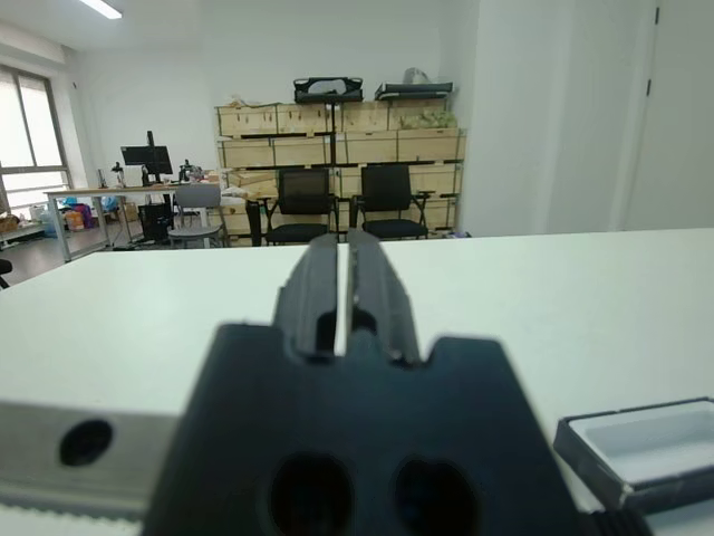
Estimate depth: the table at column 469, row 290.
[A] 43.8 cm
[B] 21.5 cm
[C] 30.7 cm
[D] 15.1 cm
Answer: A
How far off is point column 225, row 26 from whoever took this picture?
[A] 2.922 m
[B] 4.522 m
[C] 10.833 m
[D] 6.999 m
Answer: A
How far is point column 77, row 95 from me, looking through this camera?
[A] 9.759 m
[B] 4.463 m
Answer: B
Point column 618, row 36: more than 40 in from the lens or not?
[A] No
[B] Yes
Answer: B
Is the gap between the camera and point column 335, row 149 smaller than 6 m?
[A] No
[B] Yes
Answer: B
